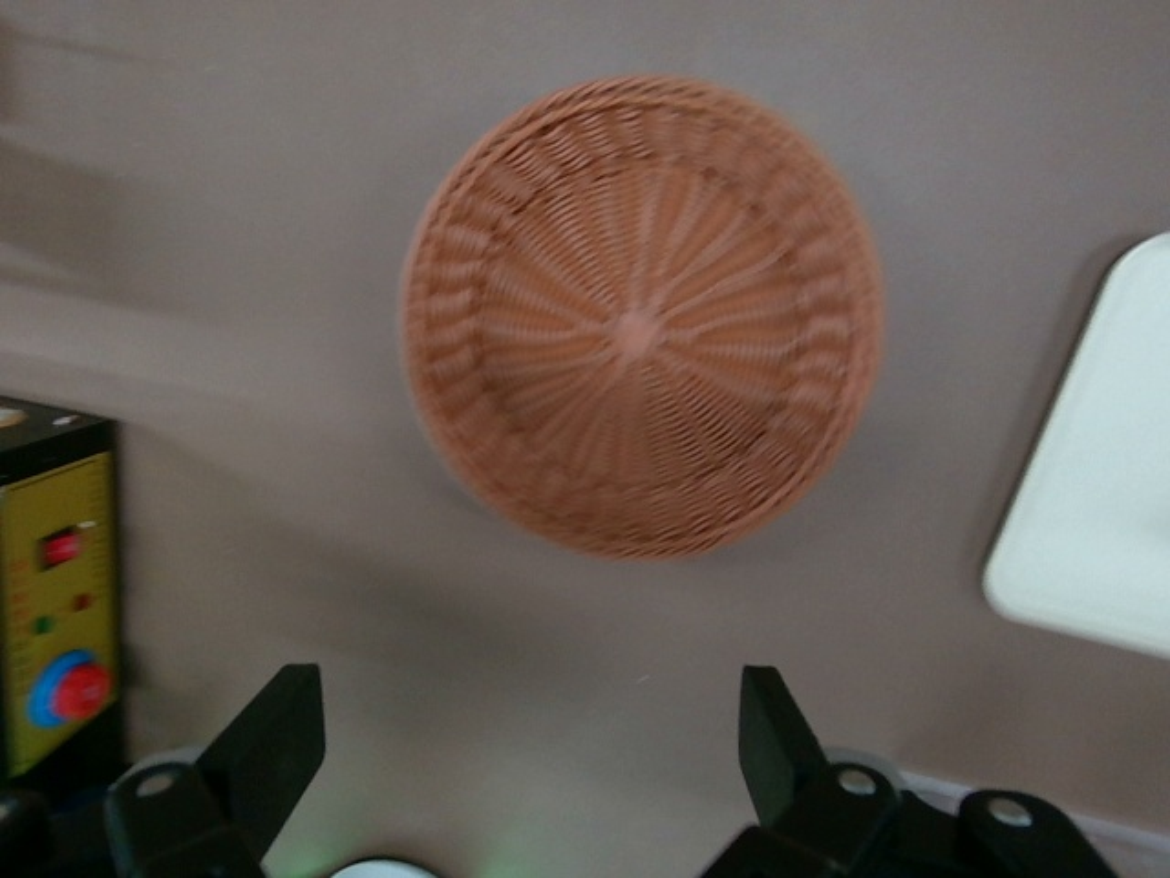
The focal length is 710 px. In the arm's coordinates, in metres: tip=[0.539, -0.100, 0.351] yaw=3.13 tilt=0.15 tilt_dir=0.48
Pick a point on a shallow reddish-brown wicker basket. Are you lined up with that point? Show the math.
Shallow reddish-brown wicker basket: at (644, 306)
Spot straight below the gripper: (635, 408)
Error right in the image ≈ 0.006 m
Error up in the image ≈ 0.070 m
Image right, in the arm's axes = (cos(yaw), sin(yaw)) = (cos(3.13), sin(3.13)) = (-1.000, 0.012)
Image up, in the arm's axes = (-sin(yaw), cos(yaw)) = (-0.012, -1.000)
Move = error right × image right + error up × image up = 0.006 × (-1.000, 0.012) + 0.070 × (-0.012, -1.000) = (-0.007, -0.070) m
New position = tip + move = (0.539, -0.100) + (-0.007, -0.070) = (0.532, -0.170) m
Length of the move = √((-0.007)² + (-0.070)²) = 0.070 m
Lined up (within 0.02 m)? 0.070 ≥ 0.02, so no
